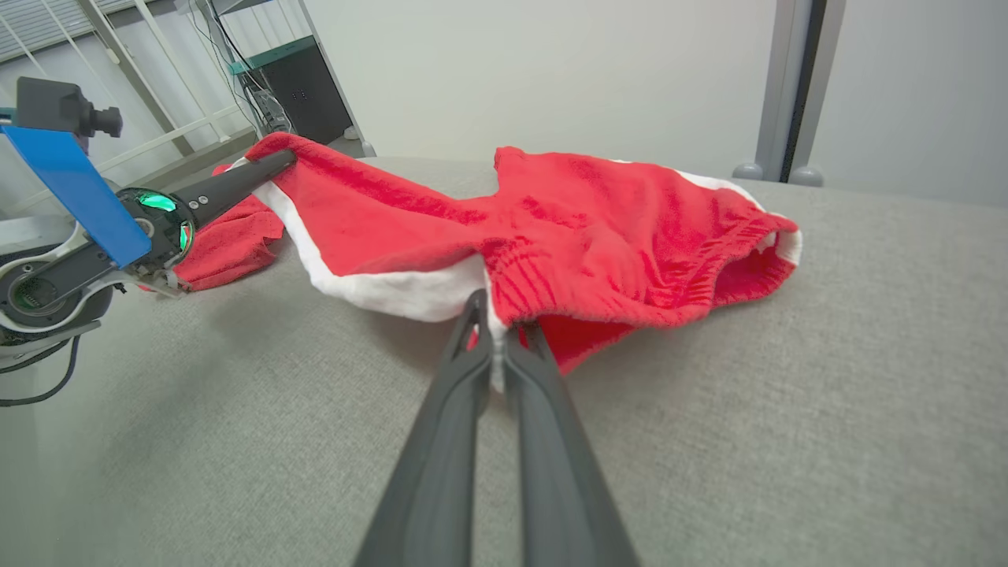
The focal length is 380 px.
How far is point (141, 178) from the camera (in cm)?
225.9
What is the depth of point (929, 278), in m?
0.18
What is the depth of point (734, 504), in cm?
13.1
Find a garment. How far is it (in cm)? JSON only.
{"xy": [576, 217], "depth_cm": 25.3}
